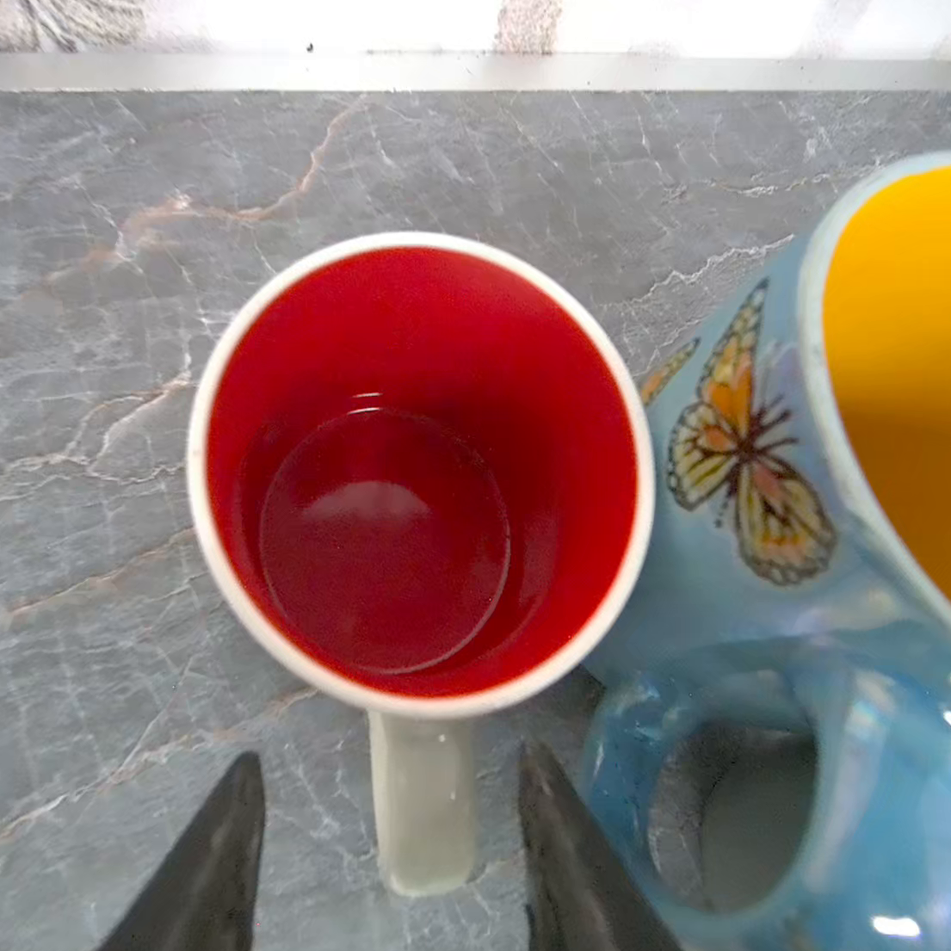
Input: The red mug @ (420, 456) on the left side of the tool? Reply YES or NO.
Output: NO.
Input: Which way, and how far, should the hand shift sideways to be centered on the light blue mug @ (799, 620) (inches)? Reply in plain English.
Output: The side-to-side move that centers the gripper on the light blue mug @ (799, 620) is 2.4 inches to the right.
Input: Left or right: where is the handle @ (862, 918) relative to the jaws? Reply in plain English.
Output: To line up with the handle @ (862, 918), the gripper must shift right.
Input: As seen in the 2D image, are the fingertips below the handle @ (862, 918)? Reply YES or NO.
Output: NO.
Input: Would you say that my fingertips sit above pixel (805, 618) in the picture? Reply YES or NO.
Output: NO.
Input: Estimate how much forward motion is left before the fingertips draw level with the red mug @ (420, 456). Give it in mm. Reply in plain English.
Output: The along-axis distance from the fingertips to the red mug @ (420, 456) works out to 98 millimetres.
